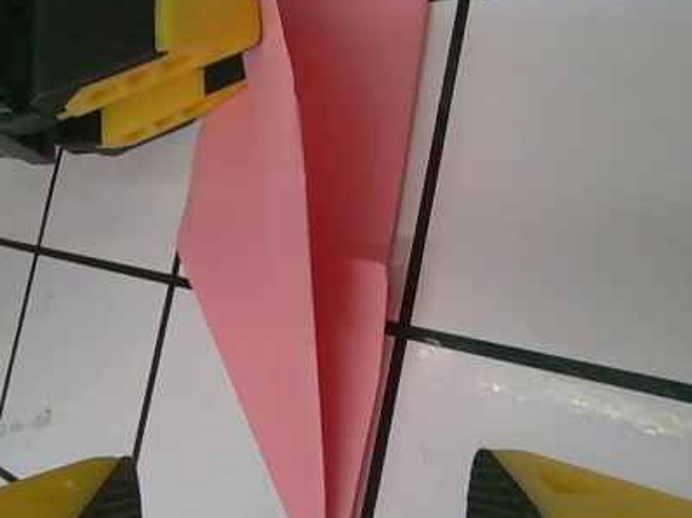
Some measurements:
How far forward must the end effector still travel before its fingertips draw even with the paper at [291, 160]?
Roughly 137 mm.

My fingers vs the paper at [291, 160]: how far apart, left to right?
Left 2 mm.

